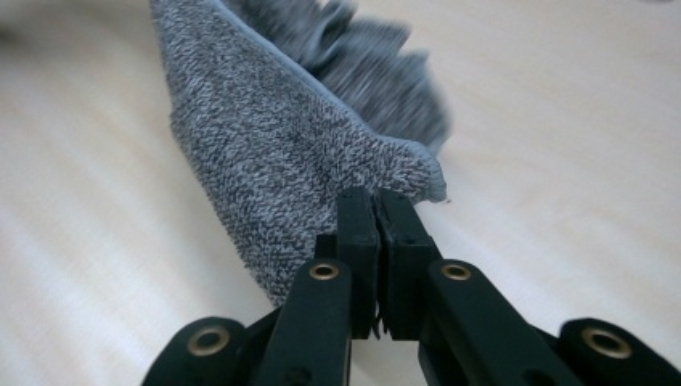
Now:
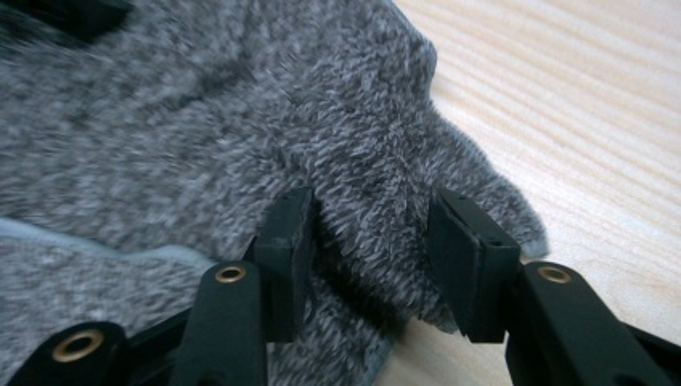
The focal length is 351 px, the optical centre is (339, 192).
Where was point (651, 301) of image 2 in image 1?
[596, 227]
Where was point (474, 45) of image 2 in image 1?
[487, 73]
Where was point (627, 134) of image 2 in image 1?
[584, 133]
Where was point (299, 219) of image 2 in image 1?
on the gripper
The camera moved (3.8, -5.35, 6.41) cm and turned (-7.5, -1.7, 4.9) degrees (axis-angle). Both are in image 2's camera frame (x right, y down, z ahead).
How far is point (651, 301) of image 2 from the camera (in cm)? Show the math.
Same point in image 1: (596, 227)
Lens distortion: small
Without the rotation = (596, 227) rotated by (7.5, 1.7, -4.9) degrees = (612, 158)
Parallax in y = 158 − 301 = -143 px
Pixels from centre = 158 − 192 = -34 px
Depth = (focal length × move down − pixels from centre × move ahead) ÷ parallax = (351 × (-5.35) − (-34) × 6.41) ÷ (-143) = (-1877.85 − (-217.94)) ÷ (-143) = -1659.91 ÷ (-143) = 11.6 cm
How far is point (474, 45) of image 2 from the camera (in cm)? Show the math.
Same point in image 1: (487, 73)
Lens distortion: small
Without the rotation = (487, 73) rotated by (7.5, 1.7, -4.9) degrees = (495, 3)
Parallax in y = 3 − 45 = -42 px
Pixels from centre = 3 − 192 = -189 px
Depth = (focal length × move down − pixels from centre × move ahead) ÷ parallax = (351 × (-5.35) − (-189) × 6.41) ÷ (-42) = (-1877.85 − (-1211.49)) ÷ (-42) = -666.36 ÷ (-42) = 15.9 cm
